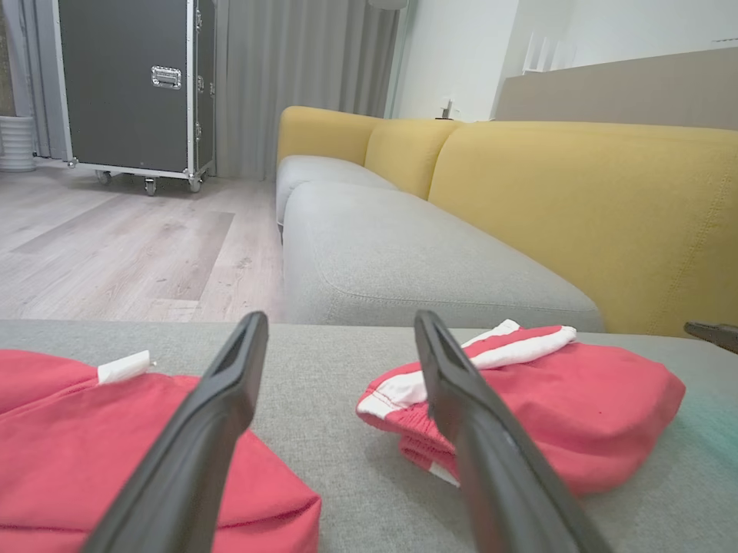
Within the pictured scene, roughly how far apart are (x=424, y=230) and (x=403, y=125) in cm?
134.5

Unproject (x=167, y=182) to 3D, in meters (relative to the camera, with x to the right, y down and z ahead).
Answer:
(-1.469, -0.690, 2.646)

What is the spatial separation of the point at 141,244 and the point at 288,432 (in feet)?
5.183

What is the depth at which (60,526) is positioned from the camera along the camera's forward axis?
12.4cm

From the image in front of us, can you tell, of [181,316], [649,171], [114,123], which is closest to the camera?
[649,171]

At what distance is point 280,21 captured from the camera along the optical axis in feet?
10.023

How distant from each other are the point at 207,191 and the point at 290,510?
110.66 inches

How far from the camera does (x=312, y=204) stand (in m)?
1.108

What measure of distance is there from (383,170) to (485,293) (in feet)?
5.634

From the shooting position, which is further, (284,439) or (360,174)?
(360,174)

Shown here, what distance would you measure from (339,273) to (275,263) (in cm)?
96.2

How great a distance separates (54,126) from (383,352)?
148.84 inches

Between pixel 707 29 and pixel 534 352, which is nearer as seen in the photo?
pixel 534 352

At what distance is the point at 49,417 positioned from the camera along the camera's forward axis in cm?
15.3

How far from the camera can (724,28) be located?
114.8 cm

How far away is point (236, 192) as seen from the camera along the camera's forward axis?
107.77 inches

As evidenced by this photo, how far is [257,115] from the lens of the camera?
128.16 inches

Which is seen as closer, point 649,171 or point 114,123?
point 649,171

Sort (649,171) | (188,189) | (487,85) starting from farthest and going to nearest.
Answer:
1. (188,189)
2. (487,85)
3. (649,171)

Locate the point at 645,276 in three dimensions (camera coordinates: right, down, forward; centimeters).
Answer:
(50.8, 0.0, 72.0)

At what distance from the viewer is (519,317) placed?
656 mm

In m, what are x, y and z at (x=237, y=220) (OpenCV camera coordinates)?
(-0.739, -0.318, 2.071)

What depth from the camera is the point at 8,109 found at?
7.340ft
